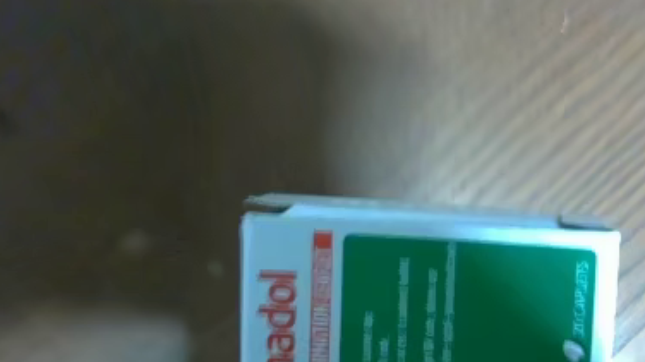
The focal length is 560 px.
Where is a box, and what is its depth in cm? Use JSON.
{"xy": [427, 311], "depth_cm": 7.1}
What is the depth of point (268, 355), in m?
0.073
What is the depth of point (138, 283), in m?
0.125
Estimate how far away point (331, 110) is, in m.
0.132
